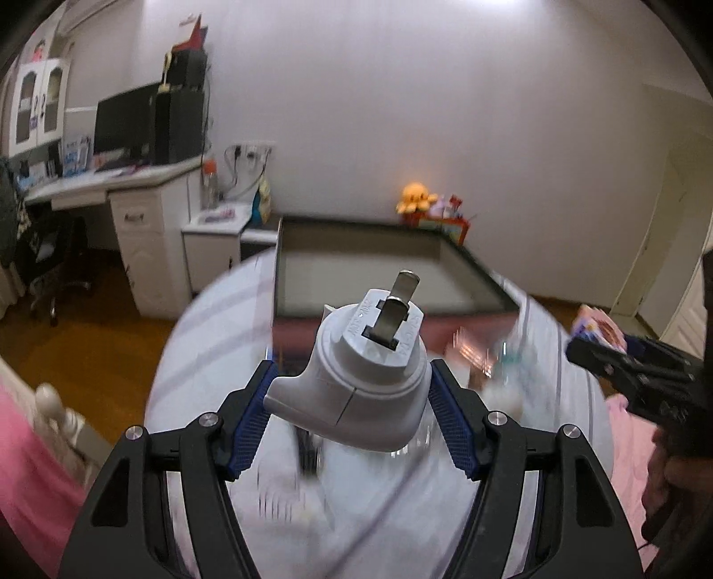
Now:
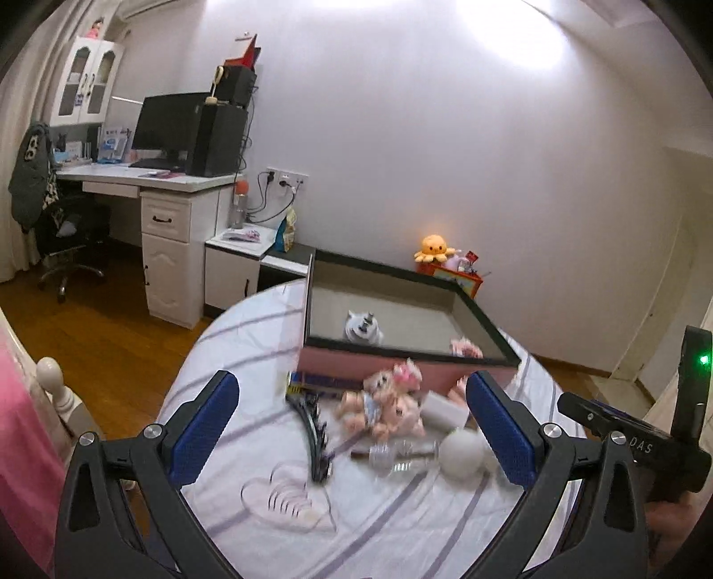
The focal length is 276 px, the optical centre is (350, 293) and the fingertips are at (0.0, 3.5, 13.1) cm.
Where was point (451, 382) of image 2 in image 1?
[445, 338]
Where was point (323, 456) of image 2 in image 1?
[310, 445]
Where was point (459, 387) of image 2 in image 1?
[454, 344]
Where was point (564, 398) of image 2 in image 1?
[573, 346]
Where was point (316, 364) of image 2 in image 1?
[291, 340]
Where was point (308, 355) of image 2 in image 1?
[282, 331]
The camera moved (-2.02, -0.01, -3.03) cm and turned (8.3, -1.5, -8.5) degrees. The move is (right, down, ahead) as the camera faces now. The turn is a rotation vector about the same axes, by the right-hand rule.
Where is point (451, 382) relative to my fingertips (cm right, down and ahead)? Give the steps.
In image 1: (445, 338)
Lens distortion: too large to triangulate
Depth by eye ≈ 29.4 cm
Right of the camera ≈ 11.7 cm
Down from the camera ≈ 10.4 cm
Offset = (right, down, depth) − fingertips = (11.7, 10.4, 29.4) − (0.0, 3.5, 13.1) = (11.7, 6.9, 16.3) cm
Between the fingers? no
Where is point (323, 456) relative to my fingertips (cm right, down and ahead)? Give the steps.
In image 1: (310, 445)
Lens distortion: too large to triangulate
Depth by eye ≈ 19.3 cm
Right of the camera ≈ -2.2 cm
Down from the camera ≈ 13.1 cm
Offset = (right, down, depth) − fingertips = (-2.2, 13.1, 19.3) − (0.0, 3.5, 13.1) = (-2.2, 9.6, 6.2) cm
Between the fingers? no
